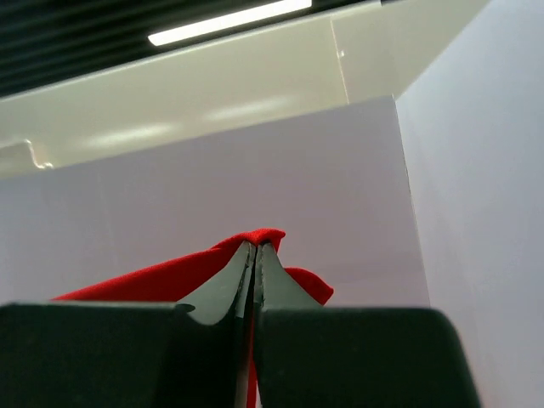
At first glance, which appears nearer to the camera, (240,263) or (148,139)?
(240,263)

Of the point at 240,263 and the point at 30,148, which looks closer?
the point at 240,263

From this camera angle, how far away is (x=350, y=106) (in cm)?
80.3

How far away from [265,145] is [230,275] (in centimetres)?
76.4

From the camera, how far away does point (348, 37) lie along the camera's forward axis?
86.1 cm

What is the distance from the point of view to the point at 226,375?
0.06m

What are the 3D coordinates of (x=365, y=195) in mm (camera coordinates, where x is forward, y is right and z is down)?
(817, 230, -32)

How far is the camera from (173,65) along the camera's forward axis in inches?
36.97

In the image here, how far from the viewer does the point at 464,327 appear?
0.66m

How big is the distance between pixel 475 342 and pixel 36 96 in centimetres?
130.6

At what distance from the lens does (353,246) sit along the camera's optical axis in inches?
32.78

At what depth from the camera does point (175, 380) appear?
0.04m

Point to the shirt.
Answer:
[145, 283]

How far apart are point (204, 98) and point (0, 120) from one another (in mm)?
660

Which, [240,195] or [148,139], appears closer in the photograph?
[240,195]

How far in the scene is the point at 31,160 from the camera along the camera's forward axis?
1.01 metres

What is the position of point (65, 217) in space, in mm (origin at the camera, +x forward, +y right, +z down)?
(925, -579, 23)

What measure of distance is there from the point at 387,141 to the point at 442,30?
0.920ft
